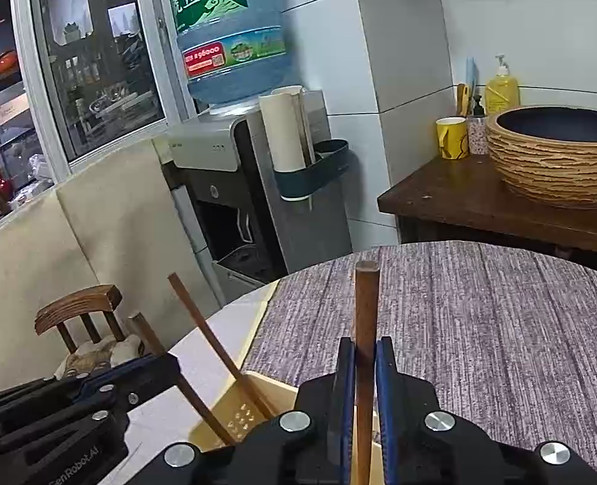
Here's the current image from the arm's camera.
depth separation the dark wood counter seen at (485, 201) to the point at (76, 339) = 12.0cm
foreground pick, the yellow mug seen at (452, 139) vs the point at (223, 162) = the point at (223, 162)
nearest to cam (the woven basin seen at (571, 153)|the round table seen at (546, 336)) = the round table
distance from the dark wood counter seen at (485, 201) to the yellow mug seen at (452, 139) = 30.5cm
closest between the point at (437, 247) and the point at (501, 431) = the point at (501, 431)
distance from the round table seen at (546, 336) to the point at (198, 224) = 93.8cm
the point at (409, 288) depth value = 51.8cm
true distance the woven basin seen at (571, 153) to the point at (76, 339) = 114.8cm
